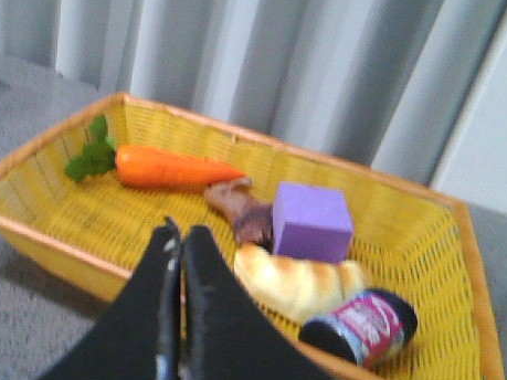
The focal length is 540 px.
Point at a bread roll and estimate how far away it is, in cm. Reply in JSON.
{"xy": [299, 288], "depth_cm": 42.2}
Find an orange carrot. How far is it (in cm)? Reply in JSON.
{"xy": [141, 166], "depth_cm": 55.5}
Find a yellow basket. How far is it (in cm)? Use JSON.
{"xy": [85, 232], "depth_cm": 48.9}
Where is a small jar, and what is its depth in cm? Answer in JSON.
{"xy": [366, 331], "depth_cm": 36.9}
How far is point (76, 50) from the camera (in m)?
0.846
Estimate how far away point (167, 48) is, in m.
0.793
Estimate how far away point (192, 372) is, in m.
0.071
